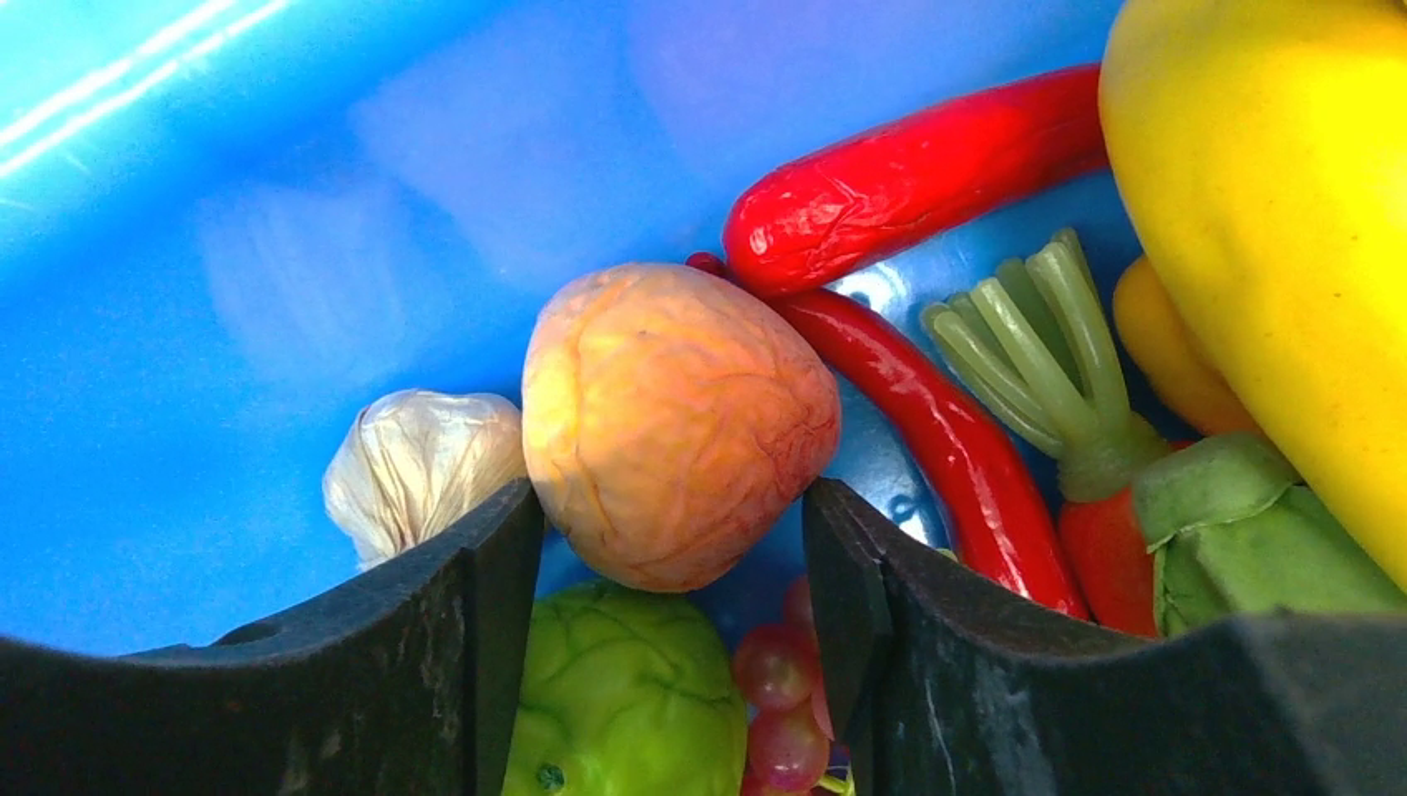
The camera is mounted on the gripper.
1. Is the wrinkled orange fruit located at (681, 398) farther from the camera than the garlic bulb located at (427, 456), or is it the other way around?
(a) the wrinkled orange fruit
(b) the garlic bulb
b
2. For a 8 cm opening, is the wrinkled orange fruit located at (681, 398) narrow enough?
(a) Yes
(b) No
a
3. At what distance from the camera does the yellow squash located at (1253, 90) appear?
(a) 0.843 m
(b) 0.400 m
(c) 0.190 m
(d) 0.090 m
d
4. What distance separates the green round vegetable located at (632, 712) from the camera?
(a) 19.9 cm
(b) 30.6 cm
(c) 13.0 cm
c
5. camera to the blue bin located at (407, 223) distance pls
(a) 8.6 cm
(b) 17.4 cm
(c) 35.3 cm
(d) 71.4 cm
b
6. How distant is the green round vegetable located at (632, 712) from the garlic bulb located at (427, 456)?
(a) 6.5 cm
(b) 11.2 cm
a
